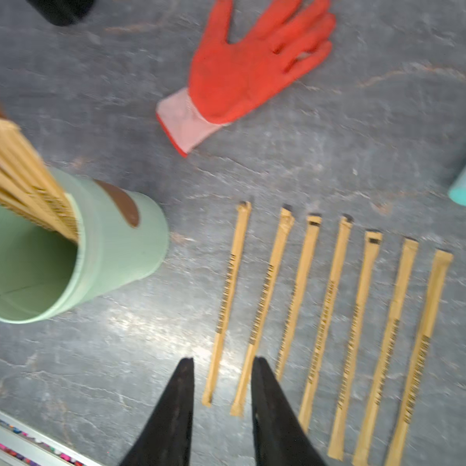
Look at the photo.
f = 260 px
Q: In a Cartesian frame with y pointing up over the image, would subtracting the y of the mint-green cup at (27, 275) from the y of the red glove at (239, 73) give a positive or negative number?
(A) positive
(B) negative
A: A
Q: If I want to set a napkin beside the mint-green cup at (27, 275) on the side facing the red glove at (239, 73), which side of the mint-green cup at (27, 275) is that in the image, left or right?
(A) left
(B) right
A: B
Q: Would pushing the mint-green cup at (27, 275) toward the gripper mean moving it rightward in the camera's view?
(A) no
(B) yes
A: B
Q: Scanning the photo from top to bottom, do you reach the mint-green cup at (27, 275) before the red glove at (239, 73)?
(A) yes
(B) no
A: B
